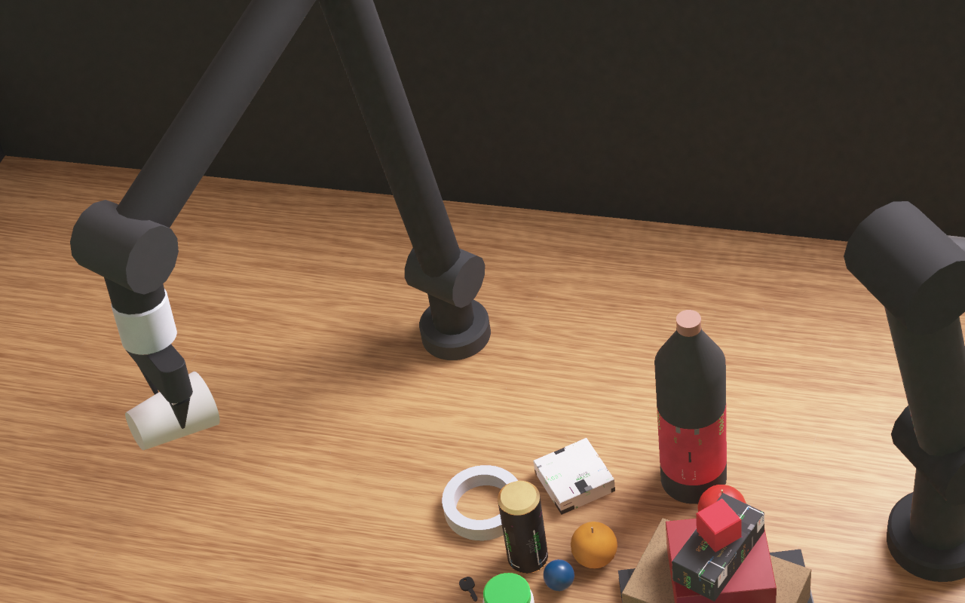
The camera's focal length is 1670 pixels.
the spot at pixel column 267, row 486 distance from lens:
2.31 meters
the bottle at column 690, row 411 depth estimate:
2.07 meters
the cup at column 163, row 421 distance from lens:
1.93 meters
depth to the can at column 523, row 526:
2.08 meters
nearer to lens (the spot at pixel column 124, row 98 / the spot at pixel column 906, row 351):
The spot at pixel column 906, row 351
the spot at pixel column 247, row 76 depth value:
1.82 meters
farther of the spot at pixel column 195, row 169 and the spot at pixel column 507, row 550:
The spot at pixel column 507, row 550
